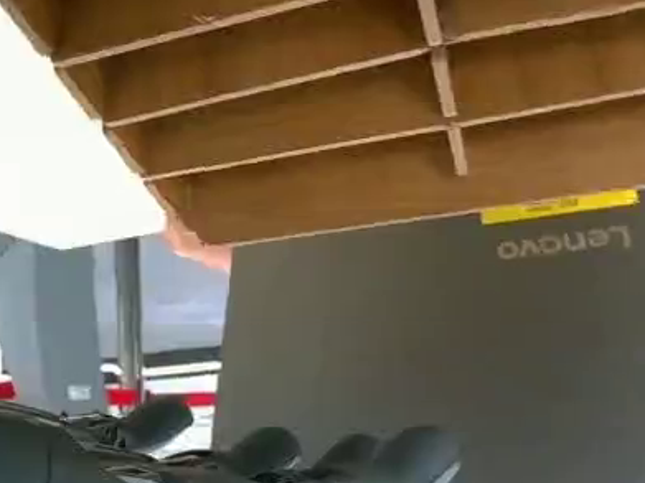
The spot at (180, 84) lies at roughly 20.1 centimeters from the camera.
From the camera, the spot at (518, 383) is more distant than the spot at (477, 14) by 12.7 centimeters.
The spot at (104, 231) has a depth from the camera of 70.2 centimeters.
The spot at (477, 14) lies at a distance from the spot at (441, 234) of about 18.0 centimeters.
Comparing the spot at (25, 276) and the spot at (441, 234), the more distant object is the spot at (25, 276).
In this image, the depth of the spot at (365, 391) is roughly 32.3 centimeters.
